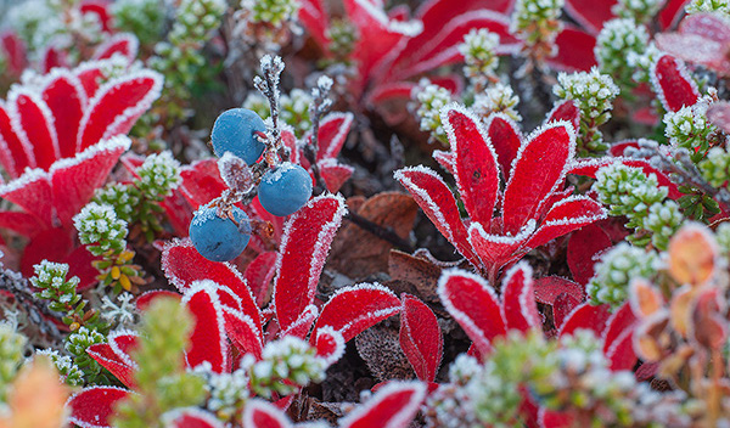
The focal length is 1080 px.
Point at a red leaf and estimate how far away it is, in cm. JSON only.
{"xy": [304, 255], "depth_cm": 14.9}
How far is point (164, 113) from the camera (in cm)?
19.6
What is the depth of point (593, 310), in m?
0.134
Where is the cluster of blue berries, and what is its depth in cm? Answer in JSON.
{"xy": [270, 189], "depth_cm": 14.1}
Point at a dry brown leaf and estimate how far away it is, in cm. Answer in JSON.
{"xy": [368, 245], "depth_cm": 17.5}
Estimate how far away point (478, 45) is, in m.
0.174
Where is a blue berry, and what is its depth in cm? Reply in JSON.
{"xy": [219, 234], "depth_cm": 14.2}
